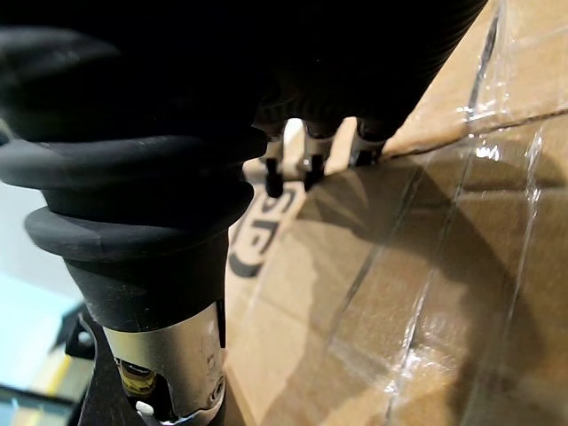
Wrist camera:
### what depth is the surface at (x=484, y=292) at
I'd estimate 9cm.

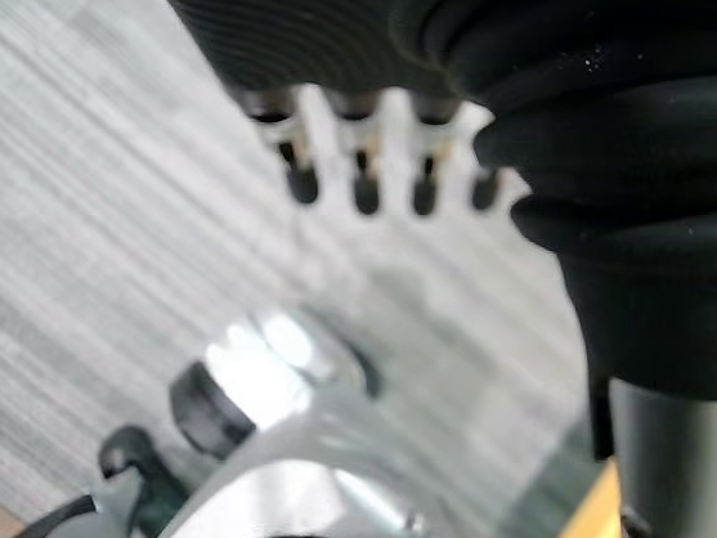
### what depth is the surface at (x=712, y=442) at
I'd estimate 6cm.

